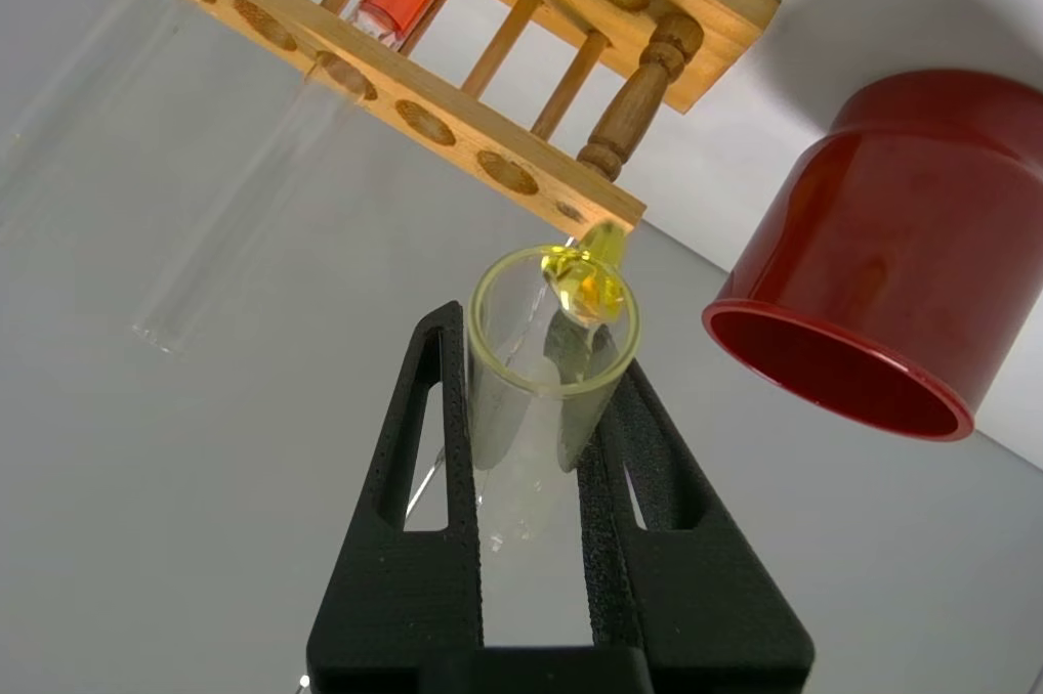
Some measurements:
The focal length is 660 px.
1. How long is the dark red cup, measured along its longest visible side? Answer in centimetres. Digits only.
11.3
2. Find the distance between the dark red cup and the camera. Answer in centimetres. Digits only.
17.4
